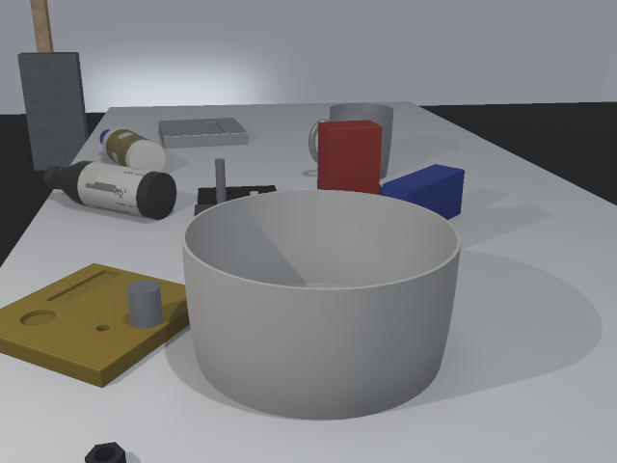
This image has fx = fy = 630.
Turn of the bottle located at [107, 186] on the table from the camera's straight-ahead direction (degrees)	64 deg
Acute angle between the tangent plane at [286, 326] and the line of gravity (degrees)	1 deg
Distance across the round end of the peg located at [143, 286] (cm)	2.5 cm
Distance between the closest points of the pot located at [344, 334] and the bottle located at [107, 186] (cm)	22.9 cm
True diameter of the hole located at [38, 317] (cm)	2.7 cm
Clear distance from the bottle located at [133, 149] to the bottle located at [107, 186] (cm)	8.2 cm
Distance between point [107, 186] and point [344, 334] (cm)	47.1 cm
